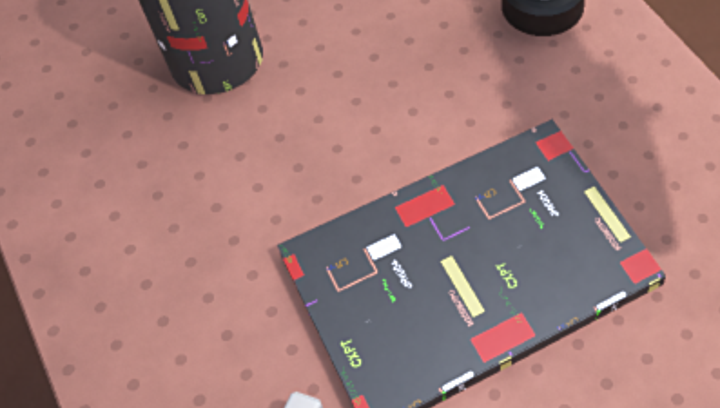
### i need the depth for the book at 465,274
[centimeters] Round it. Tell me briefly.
Around 74 cm.

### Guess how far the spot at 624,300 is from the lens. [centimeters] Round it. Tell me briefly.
Somewhere near 72 cm.

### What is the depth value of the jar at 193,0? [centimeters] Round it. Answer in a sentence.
I'd estimate 78 cm.

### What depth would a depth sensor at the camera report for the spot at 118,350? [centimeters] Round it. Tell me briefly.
About 77 cm.

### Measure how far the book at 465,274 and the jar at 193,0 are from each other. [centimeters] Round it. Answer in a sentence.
The distance is about 29 cm.

